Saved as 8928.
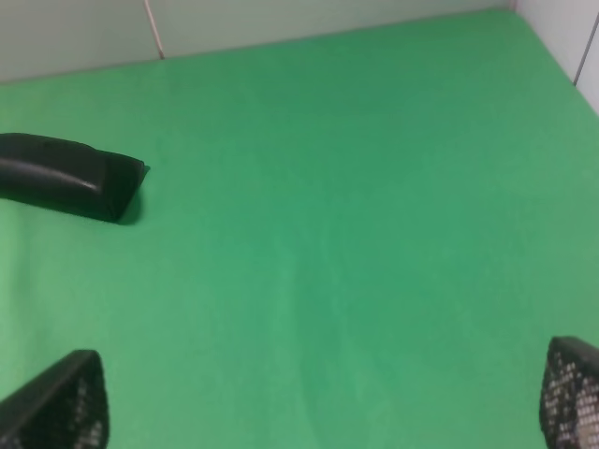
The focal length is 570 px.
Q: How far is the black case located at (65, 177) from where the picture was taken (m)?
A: 0.478
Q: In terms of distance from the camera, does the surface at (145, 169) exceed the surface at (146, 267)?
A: Yes
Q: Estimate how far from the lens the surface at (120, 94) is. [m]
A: 0.628
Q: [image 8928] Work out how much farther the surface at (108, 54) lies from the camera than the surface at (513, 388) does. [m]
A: 0.282
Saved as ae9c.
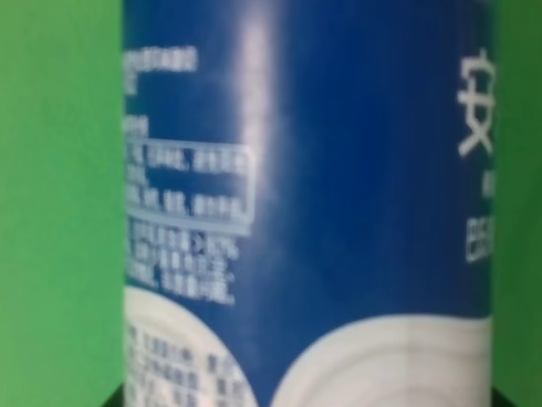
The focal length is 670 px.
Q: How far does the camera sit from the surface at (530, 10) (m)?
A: 0.197
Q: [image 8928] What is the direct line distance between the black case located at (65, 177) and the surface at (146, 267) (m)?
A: 0.102
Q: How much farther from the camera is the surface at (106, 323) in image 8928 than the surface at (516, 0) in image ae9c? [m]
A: 0.237
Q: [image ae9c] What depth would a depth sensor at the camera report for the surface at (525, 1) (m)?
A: 0.197
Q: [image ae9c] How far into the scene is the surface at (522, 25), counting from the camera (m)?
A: 0.198
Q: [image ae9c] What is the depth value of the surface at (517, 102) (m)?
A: 0.201
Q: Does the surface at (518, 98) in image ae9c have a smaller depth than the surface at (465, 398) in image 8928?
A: Yes
